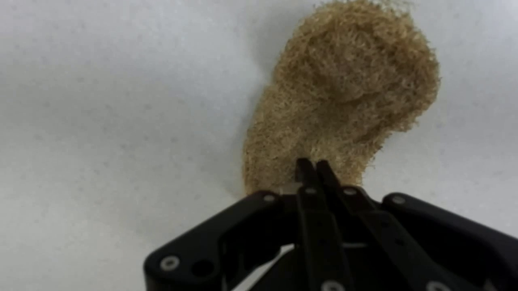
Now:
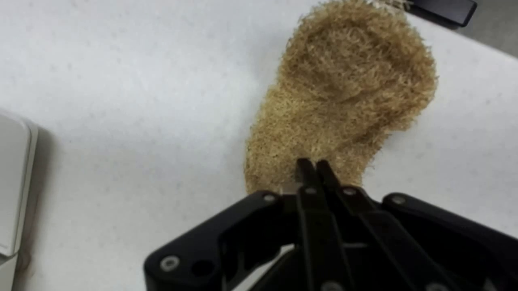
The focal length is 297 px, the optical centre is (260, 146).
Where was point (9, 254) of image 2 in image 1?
out of view
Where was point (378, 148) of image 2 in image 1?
moved
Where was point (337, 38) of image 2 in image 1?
moved
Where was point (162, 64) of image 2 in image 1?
out of view
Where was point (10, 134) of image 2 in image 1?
out of view
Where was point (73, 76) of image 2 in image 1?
out of view
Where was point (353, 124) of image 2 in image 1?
moved
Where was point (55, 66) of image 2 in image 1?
out of view
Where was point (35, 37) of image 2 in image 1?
out of view
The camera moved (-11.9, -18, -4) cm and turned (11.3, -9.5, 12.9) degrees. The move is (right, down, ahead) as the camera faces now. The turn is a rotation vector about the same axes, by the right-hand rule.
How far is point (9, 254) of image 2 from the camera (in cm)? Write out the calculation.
Same point in image 1: out of view, so can't triangulate
Depth by eye ≈ 20.9 cm
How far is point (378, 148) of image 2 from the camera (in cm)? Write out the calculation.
Same point in image 1: it moved, so can't triangulate
Depth by eye ≈ 17.1 cm
